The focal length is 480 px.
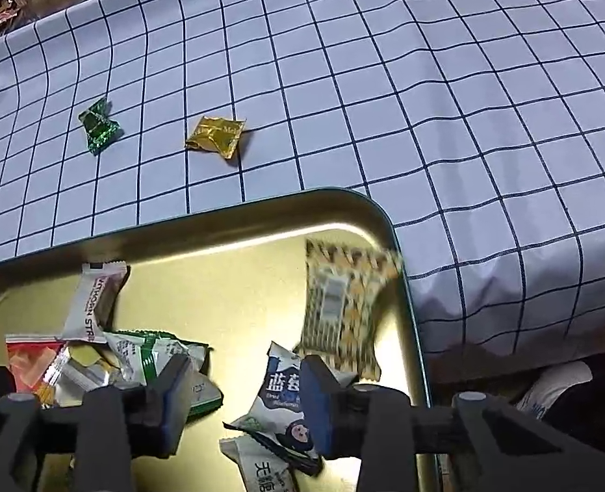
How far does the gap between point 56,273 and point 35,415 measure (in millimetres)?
263

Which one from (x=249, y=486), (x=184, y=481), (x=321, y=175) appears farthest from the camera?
(x=321, y=175)

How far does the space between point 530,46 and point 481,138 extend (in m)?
0.108

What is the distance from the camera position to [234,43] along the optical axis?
39.8 centimetres

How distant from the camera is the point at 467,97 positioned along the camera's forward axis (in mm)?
320

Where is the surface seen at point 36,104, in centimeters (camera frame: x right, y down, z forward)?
(-27.4, -14.9, 43.6)

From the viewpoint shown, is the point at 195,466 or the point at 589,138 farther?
the point at 589,138

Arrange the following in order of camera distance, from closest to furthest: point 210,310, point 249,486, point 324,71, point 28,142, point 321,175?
point 249,486
point 210,310
point 321,175
point 324,71
point 28,142

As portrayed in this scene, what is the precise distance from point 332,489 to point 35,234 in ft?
0.983

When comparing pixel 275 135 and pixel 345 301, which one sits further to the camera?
pixel 275 135

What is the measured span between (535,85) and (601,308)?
163 mm

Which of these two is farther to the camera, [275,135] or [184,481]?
[275,135]

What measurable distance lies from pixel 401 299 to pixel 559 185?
5.20 inches

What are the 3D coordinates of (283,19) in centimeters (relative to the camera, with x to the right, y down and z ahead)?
(-1.4, -20.2, 39.9)

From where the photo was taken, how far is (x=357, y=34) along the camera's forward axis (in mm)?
371

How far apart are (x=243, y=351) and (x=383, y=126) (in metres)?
0.176

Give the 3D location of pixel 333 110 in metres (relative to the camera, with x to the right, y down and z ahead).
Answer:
(0.024, -0.097, 0.339)

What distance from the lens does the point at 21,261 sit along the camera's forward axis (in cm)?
28.9

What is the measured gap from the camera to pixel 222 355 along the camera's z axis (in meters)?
0.269

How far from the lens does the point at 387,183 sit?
30.3cm

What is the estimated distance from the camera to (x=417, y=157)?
1.005 feet

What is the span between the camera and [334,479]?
0.750ft

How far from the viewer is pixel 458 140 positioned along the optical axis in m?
0.306
